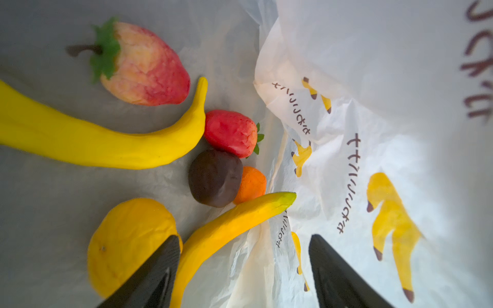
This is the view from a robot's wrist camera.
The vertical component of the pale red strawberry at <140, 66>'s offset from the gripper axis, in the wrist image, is 8.3 cm up.
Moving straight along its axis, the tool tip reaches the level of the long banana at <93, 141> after 3.9 cm.
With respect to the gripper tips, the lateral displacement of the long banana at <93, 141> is 9.7 cm left.
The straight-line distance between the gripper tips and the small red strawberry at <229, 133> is 12.1 cm.
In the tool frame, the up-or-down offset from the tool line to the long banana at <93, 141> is 4.4 cm up.
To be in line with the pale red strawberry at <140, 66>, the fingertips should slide 7.2 cm left.
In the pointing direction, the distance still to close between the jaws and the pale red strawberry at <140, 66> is 6.9 cm.
